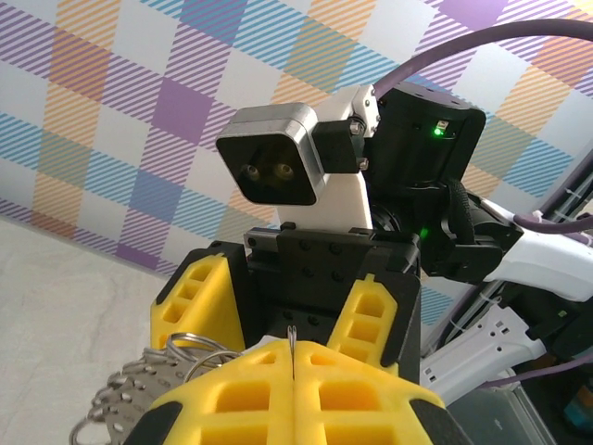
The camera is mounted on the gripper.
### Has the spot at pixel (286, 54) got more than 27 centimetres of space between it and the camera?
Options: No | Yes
Yes

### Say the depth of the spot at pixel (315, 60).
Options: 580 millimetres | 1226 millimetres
580 millimetres

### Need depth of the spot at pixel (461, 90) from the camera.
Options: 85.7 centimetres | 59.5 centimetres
59.5 centimetres

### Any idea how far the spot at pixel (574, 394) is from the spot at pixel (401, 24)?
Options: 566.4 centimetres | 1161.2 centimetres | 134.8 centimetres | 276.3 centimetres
276.3 centimetres

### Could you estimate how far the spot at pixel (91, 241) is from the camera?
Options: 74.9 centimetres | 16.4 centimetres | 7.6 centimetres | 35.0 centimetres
74.9 centimetres

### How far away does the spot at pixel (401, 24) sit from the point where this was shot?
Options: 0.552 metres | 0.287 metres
0.552 metres

